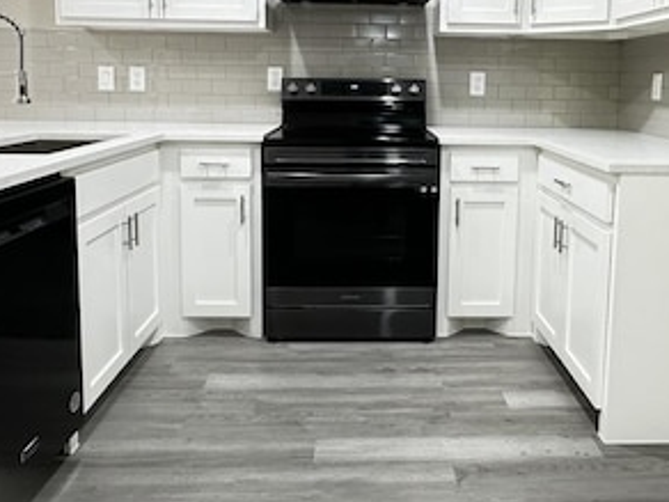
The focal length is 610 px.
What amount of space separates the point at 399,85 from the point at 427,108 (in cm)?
27

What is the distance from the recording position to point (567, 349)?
2.31 m

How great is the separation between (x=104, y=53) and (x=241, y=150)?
105 cm

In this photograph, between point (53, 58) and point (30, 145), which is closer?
point (30, 145)

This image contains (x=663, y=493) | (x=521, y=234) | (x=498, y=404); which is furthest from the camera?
(x=521, y=234)

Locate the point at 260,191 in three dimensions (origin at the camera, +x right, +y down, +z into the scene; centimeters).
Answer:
(-31, -29, 272)

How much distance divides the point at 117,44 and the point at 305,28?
963mm

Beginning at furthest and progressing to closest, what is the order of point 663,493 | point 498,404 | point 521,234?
1. point 521,234
2. point 498,404
3. point 663,493

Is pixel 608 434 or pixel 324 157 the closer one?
pixel 608 434

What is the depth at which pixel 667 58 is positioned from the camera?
2.52m

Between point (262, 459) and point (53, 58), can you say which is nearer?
point (262, 459)

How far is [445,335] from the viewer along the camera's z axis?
2860 mm

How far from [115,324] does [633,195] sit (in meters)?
1.82

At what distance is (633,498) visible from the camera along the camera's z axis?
5.86 ft

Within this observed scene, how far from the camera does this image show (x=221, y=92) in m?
3.13

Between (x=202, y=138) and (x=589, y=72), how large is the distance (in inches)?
79.6

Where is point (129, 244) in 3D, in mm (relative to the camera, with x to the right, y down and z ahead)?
(-753, -57, 2393)

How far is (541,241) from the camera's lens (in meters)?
2.59

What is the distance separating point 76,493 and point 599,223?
176cm

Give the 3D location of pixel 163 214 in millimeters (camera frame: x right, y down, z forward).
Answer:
(-722, -191, 2726)

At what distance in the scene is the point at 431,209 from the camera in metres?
2.66

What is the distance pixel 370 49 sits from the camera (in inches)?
119

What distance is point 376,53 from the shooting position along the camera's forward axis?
3021 millimetres
